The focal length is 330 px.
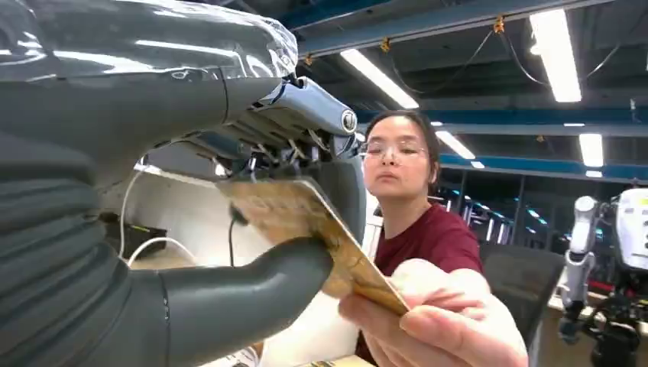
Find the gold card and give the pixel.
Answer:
(344, 254)

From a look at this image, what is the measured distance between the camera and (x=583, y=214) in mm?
1680

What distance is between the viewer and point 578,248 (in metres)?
1.719
